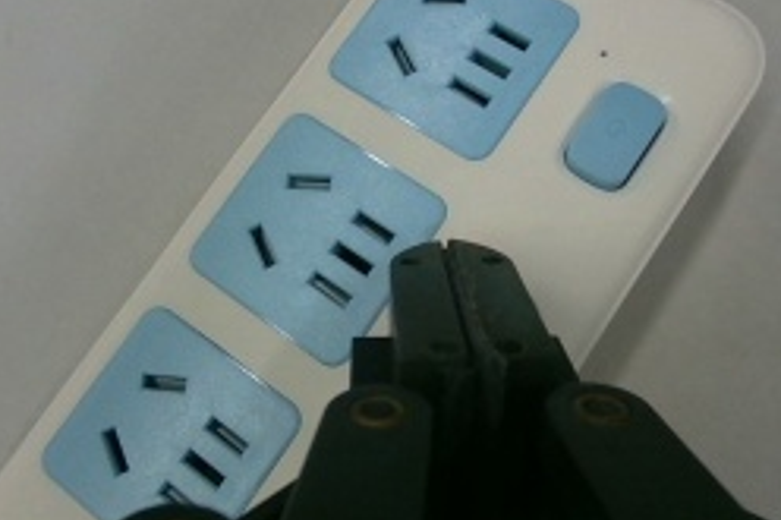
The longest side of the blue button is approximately 0.7 inches.
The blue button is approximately 0.5 inches in width.
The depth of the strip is 4.7 inches.
